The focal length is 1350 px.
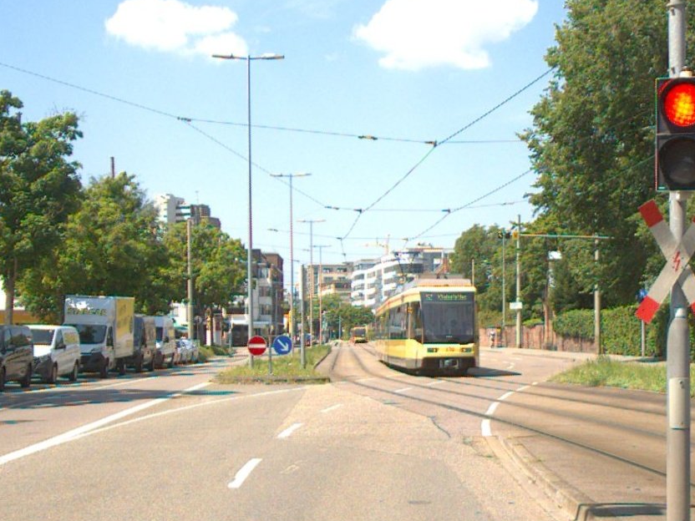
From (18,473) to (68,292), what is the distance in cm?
4745

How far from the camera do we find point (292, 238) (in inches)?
3020

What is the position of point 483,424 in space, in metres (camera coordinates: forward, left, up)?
(20.85, -2.12, -2.44)

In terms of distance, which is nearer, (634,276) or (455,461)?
(455,461)

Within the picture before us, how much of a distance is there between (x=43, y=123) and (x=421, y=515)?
43429 mm

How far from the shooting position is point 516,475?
13981 millimetres

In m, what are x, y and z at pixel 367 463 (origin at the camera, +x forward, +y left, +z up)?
(15.18, -0.22, -2.20)

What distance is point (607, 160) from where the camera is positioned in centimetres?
5509

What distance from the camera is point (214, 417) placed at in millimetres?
24104

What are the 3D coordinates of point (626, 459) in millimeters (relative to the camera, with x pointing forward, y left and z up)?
(14764, -3087, -2101)

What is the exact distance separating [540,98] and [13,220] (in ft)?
70.0

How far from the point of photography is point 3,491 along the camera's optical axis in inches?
514

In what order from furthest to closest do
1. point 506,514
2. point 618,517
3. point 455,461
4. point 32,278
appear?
1. point 32,278
2. point 455,461
3. point 506,514
4. point 618,517

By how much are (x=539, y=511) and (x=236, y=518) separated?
2.51 meters

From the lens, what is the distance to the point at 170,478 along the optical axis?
14.1m

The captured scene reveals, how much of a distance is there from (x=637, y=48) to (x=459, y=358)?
1363cm

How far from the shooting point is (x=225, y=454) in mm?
16679

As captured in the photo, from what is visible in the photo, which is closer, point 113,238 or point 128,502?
point 128,502

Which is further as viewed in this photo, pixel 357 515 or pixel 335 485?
pixel 335 485

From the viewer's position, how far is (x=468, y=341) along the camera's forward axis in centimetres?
4645

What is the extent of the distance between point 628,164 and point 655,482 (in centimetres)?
4103

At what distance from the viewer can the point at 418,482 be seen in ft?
43.9

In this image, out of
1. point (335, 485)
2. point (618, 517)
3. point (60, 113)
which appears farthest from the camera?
point (60, 113)
